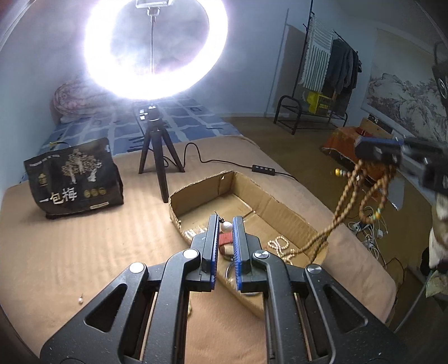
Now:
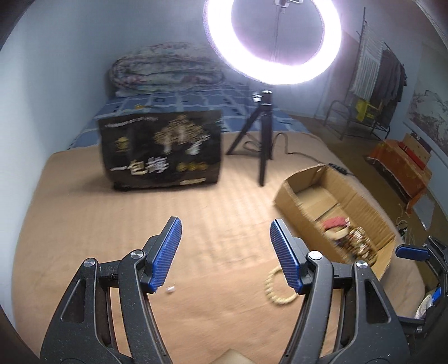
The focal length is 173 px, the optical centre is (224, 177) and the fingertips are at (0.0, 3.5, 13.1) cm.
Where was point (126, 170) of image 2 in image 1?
[50, 200]
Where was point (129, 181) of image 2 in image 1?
[54, 210]
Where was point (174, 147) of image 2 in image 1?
[78, 177]
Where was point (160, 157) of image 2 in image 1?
[69, 188]
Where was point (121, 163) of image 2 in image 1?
[45, 196]
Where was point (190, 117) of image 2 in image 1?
[82, 149]
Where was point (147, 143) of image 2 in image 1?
[59, 176]
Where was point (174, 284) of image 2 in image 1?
[83, 296]
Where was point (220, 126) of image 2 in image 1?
[109, 151]
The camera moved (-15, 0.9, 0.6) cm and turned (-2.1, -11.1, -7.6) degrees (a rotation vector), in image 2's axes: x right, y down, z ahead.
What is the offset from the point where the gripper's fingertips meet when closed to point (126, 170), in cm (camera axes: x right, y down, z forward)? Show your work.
In image 1: (50, 200)
Lens distortion: too large to triangulate
Estimated depth ≈ 29.3 cm
Right of the camera ≈ -18.7 cm
Down from the camera ≈ -1.3 cm
Offset = (right, down, depth) - fingertips = (-18.7, -1.3, 29.3) - (0.0, 3.5, 13.1) = (-18.7, -4.8, 16.2) cm
Between the fingers? no
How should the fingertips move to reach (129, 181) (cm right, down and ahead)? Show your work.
In image 1: (54, 210)
Lens distortion: too large to triangulate
Estimated depth ≈ 30.5 cm
Right of the camera ≈ -18.7 cm
Down from the camera ≈ 0.8 cm
Offset = (right, down, depth) - fingertips = (-18.7, 0.8, 30.5) - (0.0, 3.5, 13.1) = (-18.7, -2.7, 17.4) cm
Between the fingers? no
